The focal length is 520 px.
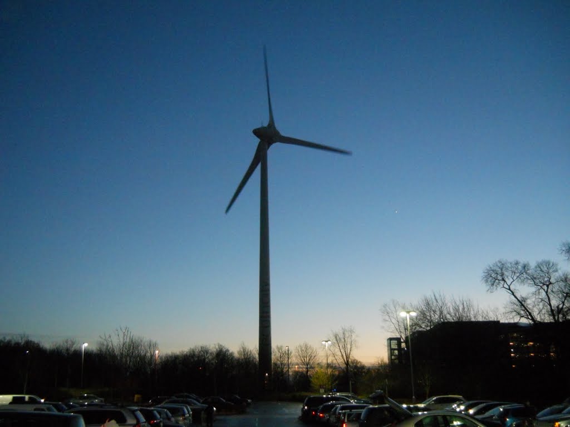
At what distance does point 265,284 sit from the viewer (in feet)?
200

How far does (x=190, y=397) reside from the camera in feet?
174

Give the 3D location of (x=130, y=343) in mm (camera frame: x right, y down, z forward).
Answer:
(-21010, 17754, 70750)

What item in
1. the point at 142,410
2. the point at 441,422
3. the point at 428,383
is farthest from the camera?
the point at 428,383

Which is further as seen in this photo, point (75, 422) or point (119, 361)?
point (119, 361)

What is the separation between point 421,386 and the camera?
206 feet

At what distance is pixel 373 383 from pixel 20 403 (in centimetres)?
5388

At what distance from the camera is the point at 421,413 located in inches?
503

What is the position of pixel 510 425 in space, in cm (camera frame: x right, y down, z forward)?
(862, 811, 1988)

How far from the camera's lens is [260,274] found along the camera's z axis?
61625mm

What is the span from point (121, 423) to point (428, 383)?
46167 millimetres

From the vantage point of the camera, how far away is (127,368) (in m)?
69.1

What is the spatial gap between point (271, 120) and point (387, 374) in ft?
122

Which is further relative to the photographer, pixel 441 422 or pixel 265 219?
pixel 265 219

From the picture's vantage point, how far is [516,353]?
66.5 meters

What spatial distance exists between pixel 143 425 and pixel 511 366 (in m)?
52.8

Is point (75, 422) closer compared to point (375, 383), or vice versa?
point (75, 422)

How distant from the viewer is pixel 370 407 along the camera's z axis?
16.4 meters

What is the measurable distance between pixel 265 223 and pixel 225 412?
69.1 feet

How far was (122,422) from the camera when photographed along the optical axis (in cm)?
1438

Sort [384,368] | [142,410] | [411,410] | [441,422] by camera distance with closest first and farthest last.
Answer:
[441,422]
[142,410]
[411,410]
[384,368]

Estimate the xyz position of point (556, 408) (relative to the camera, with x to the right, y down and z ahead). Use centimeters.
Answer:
(1207, 870, 2314)

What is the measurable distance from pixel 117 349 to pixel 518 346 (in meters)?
55.3
